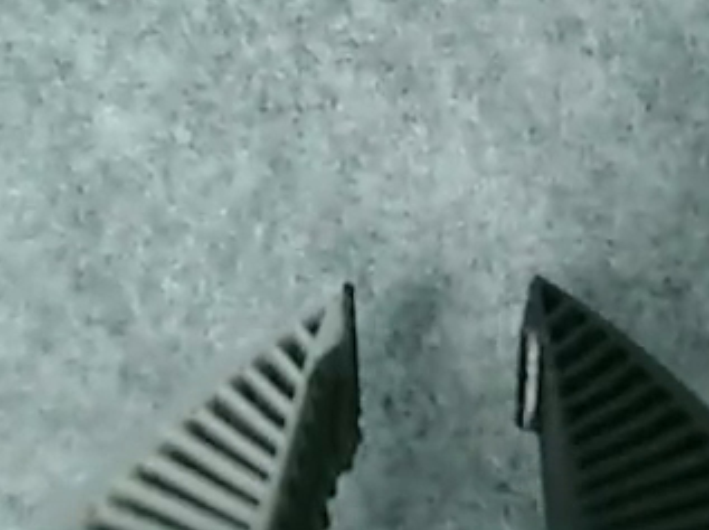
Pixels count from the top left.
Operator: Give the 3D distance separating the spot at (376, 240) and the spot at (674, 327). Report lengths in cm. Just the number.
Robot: 4.6
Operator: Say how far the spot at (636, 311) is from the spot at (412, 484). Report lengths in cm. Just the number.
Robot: 4.0
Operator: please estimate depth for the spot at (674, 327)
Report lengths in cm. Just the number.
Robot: 14.6
